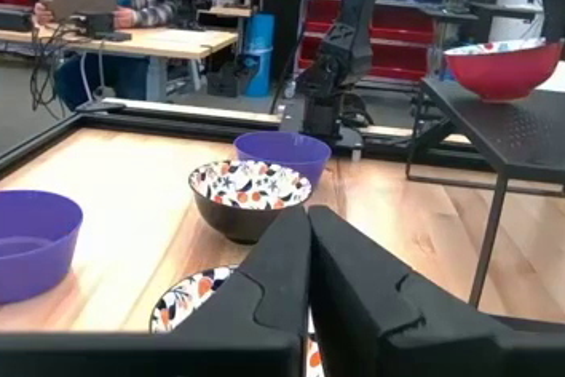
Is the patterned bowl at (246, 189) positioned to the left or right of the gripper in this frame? It's left for the patterned bowl at (246, 189).
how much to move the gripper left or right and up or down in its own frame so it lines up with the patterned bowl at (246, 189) You'd move 2.9 centimeters to the left and 17.5 centimeters down.
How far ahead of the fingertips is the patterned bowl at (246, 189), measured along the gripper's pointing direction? Roughly 40.0 centimeters.
